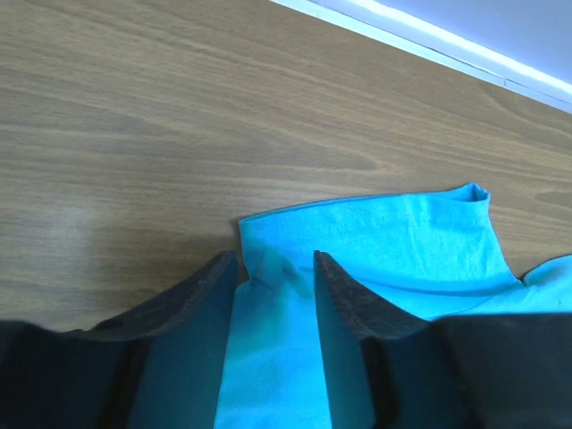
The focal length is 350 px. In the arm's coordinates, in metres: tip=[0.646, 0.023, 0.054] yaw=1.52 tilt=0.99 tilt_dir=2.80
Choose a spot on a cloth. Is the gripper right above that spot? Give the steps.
Cloth: pixel (425, 250)
Going straight down, the gripper lands at: (256, 254)
Gap right in the image ≈ 0.110 m
Gap up in the image ≈ -0.001 m
Image right, in the arm's axes = (cos(yaw), sin(yaw)) = (cos(1.52), sin(1.52)) = (0.051, 0.999)
Image up, in the arm's axes = (-sin(yaw), cos(yaw)) = (-0.999, 0.051)
Move = gap right × image right + gap up × image up = 0.110 × (0.051, 0.999) + (-0.001) × (-0.999, 0.051) = (0.007, 0.110) m
Target = tip + move = (0.646, 0.023) + (0.007, 0.110) = (0.653, 0.133) m
Length of the move = √(0.007² + 0.110²) = 0.110 m
Lined up (within 0.02 m)? 0.110 ≥ 0.02, so no
